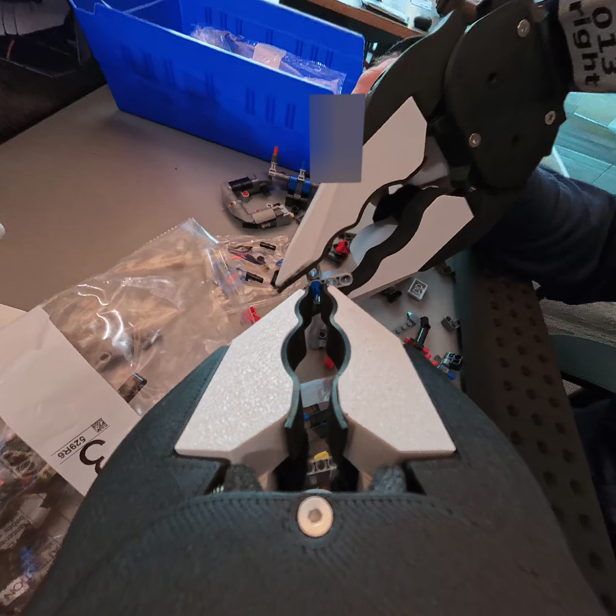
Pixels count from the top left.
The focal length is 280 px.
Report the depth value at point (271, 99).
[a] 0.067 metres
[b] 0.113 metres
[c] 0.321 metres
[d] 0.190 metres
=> [c]
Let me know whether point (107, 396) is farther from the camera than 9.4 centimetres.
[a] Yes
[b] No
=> [a]
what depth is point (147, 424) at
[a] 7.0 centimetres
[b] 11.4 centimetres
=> [a]
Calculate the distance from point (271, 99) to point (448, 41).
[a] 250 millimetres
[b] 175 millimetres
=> [a]
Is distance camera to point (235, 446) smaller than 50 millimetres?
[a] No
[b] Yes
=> [a]
